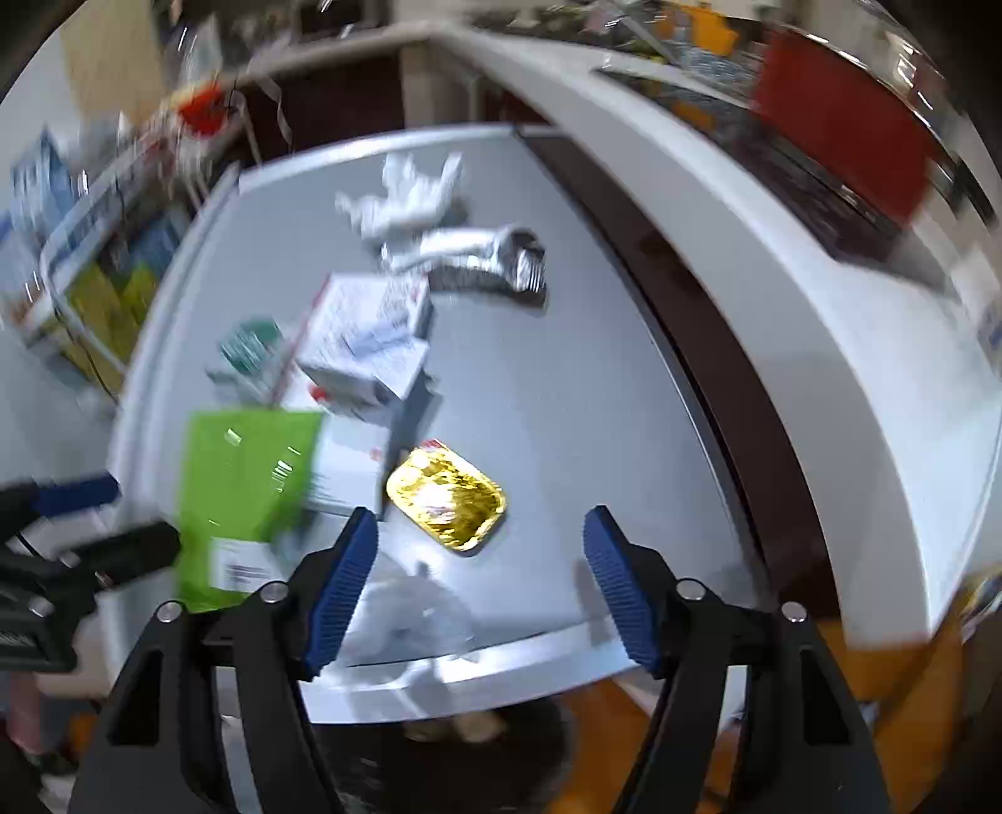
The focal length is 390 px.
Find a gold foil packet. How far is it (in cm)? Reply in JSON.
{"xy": [446, 499], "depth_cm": 16.8}
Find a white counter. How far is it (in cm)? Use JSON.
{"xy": [783, 263], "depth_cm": 9.9}
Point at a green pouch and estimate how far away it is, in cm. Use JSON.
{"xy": [244, 476], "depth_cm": 15.9}
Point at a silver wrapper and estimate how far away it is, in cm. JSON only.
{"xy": [482, 254], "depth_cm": 23.0}
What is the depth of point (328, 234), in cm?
28.0
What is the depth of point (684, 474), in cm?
18.8
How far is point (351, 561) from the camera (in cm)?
9.1
